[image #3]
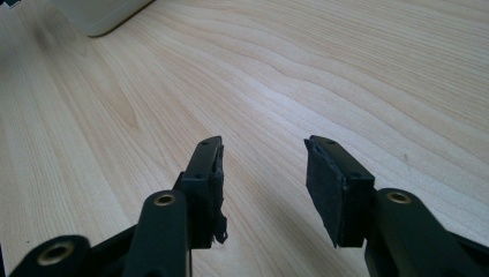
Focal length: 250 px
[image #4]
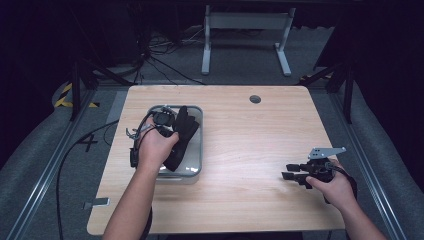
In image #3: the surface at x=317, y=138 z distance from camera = 10 centimeters
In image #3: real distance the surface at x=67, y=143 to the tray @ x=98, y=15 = 15 centimeters
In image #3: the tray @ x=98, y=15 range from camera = 26 centimeters
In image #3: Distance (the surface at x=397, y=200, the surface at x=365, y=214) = 1 centimeter
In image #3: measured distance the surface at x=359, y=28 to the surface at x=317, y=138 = 14 centimeters
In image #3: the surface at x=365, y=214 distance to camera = 7 centimeters
